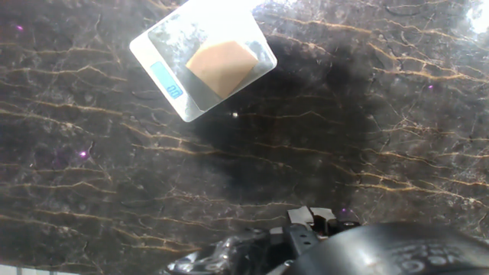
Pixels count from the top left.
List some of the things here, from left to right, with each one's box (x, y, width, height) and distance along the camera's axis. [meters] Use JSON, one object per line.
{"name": "silver digital kitchen scale", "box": [130, 0, 147, 122], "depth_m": 0.371}
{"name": "brown cardboard piece", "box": [186, 40, 72, 59], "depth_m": 0.322}

